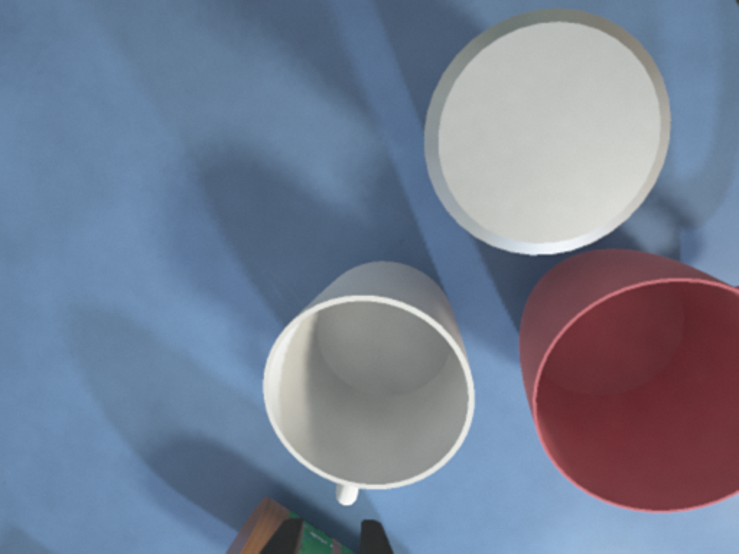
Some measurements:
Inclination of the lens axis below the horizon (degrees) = 73°
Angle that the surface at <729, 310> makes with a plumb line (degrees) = 4°
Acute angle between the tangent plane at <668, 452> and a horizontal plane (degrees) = 87°
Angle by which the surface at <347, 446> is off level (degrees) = 87°
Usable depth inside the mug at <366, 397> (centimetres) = 7.2 cm
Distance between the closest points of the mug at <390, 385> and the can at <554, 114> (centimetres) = 4.0 cm
